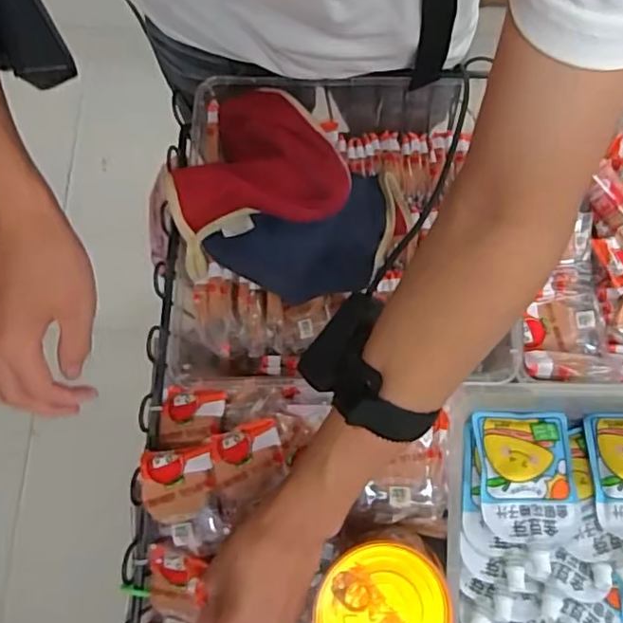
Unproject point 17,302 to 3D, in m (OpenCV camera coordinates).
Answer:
(-0.173, -0.007, 0.386)

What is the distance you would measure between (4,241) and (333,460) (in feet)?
0.79

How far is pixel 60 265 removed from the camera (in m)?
0.40

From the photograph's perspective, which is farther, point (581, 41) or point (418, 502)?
point (418, 502)

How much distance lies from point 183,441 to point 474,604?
0.30 meters

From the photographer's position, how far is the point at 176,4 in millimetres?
475

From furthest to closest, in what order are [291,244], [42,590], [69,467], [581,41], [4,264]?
[69,467] → [42,590] → [291,244] → [4,264] → [581,41]

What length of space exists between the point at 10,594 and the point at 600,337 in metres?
1.29

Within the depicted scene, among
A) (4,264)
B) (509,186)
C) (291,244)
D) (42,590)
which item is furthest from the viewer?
(42,590)

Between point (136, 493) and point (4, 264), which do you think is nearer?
point (4, 264)

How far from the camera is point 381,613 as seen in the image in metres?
0.42

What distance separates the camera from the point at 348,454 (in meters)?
0.36

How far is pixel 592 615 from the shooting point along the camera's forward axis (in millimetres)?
508

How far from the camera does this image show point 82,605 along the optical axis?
1.40 m

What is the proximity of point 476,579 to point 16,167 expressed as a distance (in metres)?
0.49

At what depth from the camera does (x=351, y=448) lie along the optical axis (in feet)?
1.18

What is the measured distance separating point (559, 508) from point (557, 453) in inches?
2.11

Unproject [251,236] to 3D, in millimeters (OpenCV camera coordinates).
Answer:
(-51, -70, 555)

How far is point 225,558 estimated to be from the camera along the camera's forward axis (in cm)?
41.3

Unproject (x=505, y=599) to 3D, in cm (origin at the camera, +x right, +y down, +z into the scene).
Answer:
(17.6, 25.7, 51.2)

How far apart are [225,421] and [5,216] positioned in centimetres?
22.7

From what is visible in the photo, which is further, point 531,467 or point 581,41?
point 531,467

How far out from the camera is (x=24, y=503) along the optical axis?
4.581 ft
